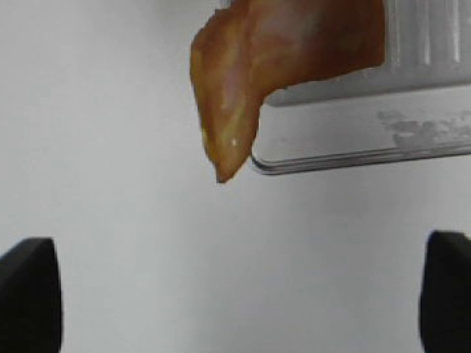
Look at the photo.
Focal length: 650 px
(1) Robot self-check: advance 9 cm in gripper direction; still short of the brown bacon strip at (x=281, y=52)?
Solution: yes
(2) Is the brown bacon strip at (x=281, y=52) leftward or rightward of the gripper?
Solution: right
